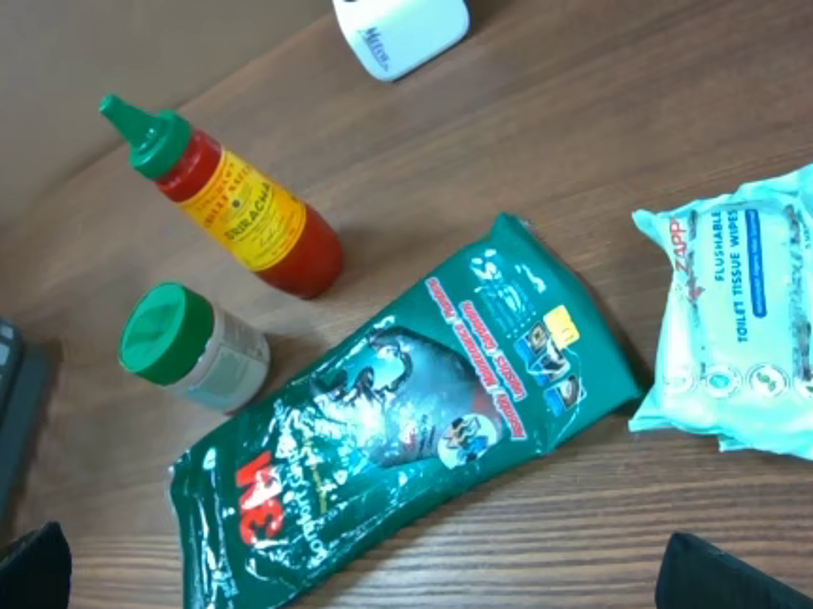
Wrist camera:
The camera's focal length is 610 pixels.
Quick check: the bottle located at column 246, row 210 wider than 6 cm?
No.

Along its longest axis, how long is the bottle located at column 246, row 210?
17.7 cm or so.

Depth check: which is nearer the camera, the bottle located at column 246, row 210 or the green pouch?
The green pouch is closer.

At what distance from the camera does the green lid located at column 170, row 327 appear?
Somewhere near 38.0 cm.

